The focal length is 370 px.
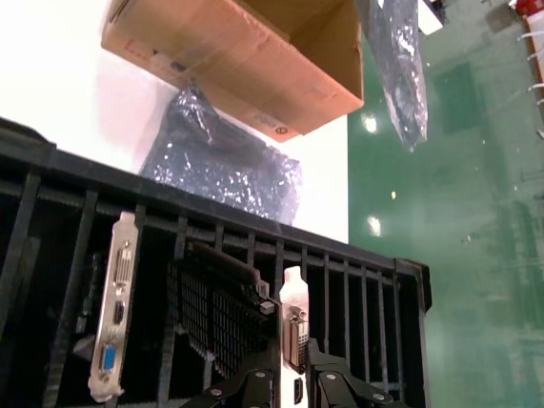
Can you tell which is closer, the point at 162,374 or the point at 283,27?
the point at 162,374

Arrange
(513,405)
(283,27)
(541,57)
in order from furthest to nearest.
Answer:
(541,57) > (513,405) > (283,27)

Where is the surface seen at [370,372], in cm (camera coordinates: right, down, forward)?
(12.7, 21.8, 47.8)

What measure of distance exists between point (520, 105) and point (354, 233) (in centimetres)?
490.2

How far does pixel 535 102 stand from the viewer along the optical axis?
239.85 inches

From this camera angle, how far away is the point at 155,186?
294 mm

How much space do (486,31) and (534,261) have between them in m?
3.079

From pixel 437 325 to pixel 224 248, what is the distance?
261.6 cm

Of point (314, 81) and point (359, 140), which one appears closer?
point (314, 81)

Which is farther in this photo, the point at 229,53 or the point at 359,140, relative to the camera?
the point at 359,140

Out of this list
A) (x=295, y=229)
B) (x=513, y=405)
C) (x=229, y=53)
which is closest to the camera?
(x=295, y=229)

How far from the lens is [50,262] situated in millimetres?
317

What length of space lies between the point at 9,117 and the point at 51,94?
0.168 ft

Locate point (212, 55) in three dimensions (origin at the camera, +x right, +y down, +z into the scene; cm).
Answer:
(-7.1, -17.9, 45.2)

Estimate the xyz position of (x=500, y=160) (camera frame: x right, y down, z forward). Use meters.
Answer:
(2.670, -0.506, 4.334)

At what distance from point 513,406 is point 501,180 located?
2.334 metres

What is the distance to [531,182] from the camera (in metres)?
5.057

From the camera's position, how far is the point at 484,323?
10.192 feet

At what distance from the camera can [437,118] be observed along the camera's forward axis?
3281 millimetres

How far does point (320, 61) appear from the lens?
63.3cm

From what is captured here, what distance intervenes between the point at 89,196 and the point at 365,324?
0.356m

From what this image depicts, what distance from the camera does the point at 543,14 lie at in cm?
612.4

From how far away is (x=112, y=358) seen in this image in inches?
9.31
